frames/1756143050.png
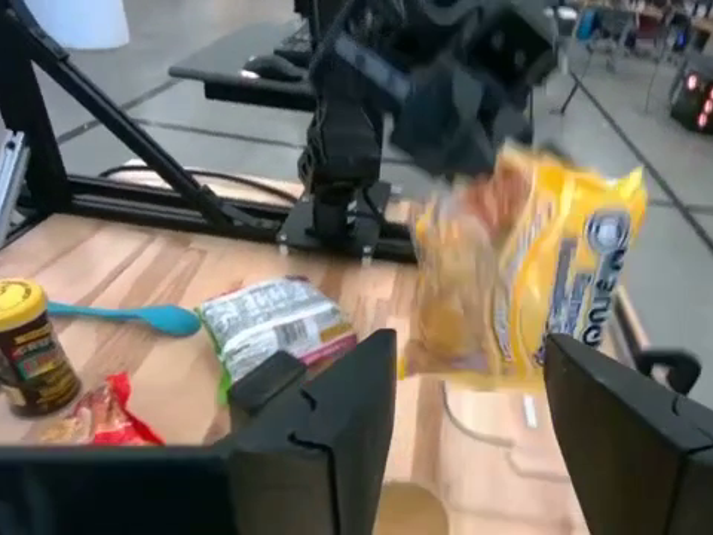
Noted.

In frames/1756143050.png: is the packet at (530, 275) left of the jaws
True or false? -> False.
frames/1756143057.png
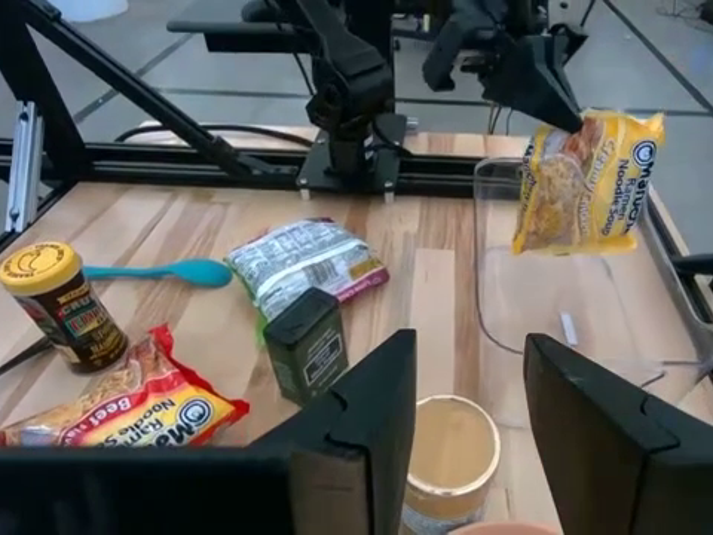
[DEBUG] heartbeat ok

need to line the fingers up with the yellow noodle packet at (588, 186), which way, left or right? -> Right.
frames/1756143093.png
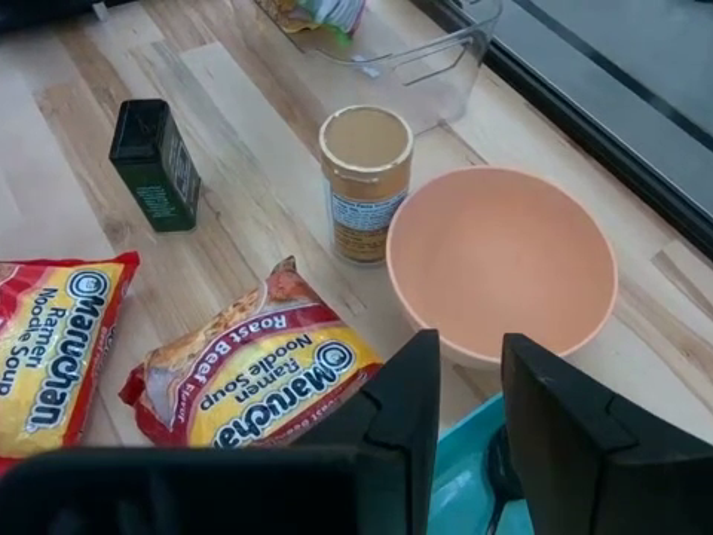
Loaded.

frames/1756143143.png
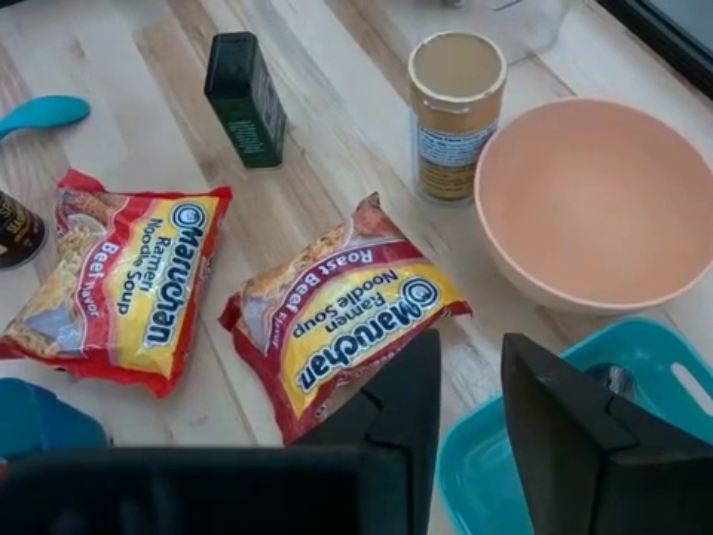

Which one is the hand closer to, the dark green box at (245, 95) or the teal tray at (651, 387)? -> The teal tray.
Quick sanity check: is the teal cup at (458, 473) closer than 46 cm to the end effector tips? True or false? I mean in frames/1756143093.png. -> True.
